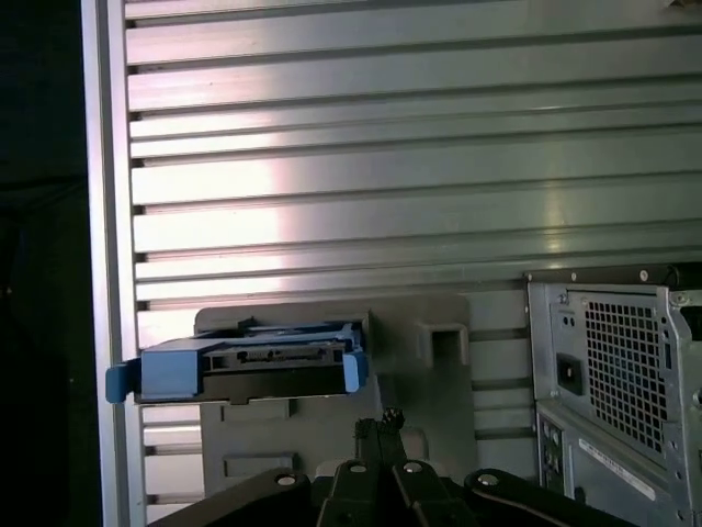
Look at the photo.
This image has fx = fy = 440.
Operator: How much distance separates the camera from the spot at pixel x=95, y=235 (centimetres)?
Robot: From the lens, the spot at pixel x=95, y=235 is about 36 centimeters away.
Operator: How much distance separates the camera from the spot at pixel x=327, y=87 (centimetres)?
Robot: From the lens, the spot at pixel x=327, y=87 is about 36 centimeters away.
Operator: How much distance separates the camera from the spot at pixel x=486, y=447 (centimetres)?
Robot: From the lens, the spot at pixel x=486, y=447 is about 35 centimeters away.
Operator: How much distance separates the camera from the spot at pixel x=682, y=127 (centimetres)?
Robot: From the lens, the spot at pixel x=682, y=127 is about 35 centimeters away.
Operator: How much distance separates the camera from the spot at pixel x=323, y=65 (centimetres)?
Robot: From the lens, the spot at pixel x=323, y=65 is about 36 centimeters away.
